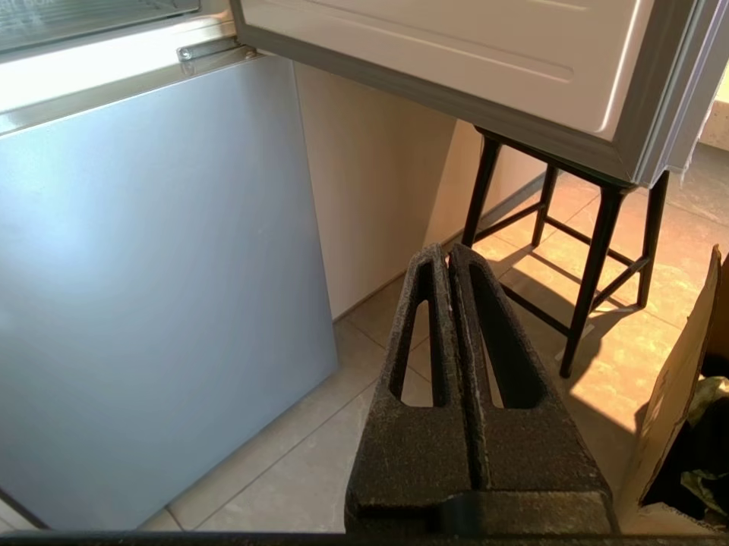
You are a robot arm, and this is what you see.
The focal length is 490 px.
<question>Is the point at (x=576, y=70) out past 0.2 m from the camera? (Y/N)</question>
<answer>Y</answer>
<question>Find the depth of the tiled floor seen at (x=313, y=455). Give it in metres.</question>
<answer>About 1.07 m</answer>
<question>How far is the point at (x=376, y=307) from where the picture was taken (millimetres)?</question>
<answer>About 1352 mm</answer>
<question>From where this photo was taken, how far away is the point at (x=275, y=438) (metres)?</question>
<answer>About 1.11 m</answer>
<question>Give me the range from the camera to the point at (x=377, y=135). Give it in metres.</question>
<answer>About 1.02 m</answer>
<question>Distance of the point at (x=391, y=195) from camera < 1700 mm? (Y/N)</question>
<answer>Y</answer>
